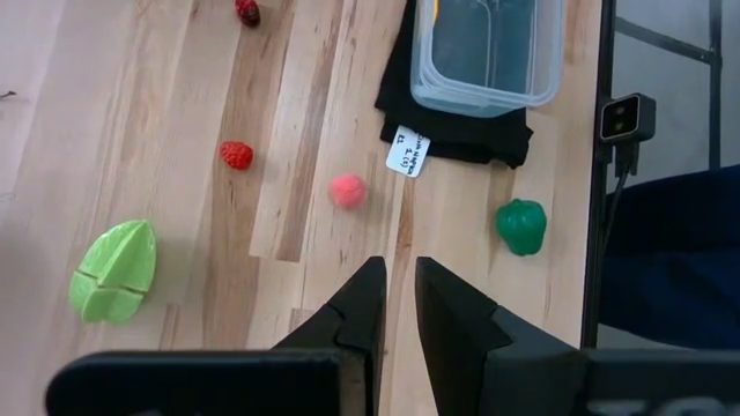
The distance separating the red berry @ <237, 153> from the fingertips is 0.246 metres.
